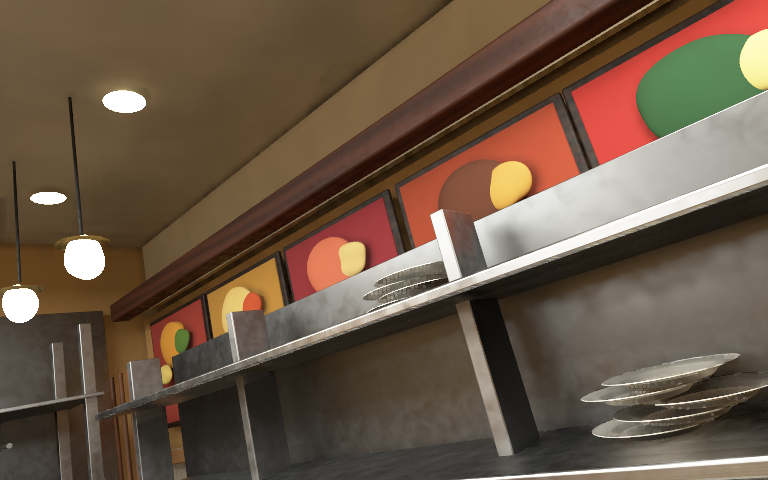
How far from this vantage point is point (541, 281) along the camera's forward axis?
1141 millimetres

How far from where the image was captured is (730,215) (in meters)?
0.864

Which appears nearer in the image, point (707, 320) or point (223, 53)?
point (707, 320)

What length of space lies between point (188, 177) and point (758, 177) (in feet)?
9.142

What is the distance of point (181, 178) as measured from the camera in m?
2.889

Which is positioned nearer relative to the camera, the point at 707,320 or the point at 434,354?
the point at 707,320

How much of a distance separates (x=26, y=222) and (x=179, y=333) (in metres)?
1.123

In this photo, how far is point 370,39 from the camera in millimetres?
2121

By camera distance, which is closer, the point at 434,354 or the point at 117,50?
the point at 434,354

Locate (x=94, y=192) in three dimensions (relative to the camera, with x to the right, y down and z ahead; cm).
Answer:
(-163.9, -26.9, 279.7)

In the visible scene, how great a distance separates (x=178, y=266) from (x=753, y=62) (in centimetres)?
259.7

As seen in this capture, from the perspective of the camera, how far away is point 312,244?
2280 mm

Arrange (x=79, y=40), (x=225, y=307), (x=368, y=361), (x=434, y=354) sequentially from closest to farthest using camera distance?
(x=434, y=354) < (x=368, y=361) < (x=79, y=40) < (x=225, y=307)

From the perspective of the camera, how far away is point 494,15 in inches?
73.27

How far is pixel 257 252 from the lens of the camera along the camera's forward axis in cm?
288.8

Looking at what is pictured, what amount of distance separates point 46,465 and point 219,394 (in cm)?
147.0

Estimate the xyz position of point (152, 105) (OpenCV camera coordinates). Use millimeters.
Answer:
(-1024, -595, 2187)

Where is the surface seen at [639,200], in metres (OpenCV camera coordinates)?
(0.576, -0.089, 1.114)

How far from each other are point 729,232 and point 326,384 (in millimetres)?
1282

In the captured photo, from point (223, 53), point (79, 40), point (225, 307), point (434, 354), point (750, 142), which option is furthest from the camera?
point (225, 307)

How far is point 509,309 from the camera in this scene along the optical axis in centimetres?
130.6

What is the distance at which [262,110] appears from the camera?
2430mm

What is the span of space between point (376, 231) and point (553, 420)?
1.042 metres
